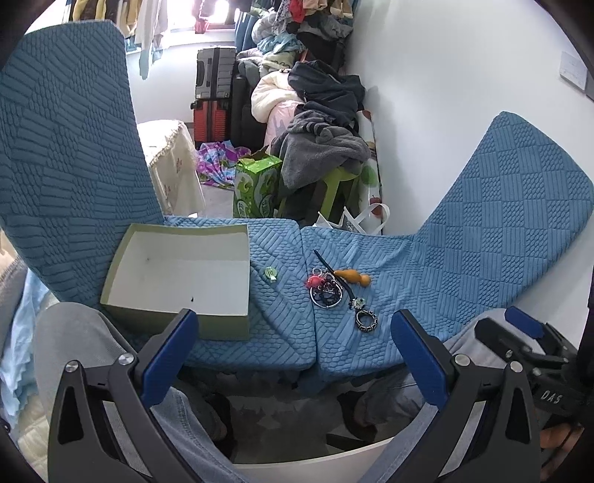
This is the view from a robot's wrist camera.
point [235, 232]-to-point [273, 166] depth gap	519 millimetres.
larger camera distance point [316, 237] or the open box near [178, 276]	Point [316, 237].
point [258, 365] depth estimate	343 millimetres.
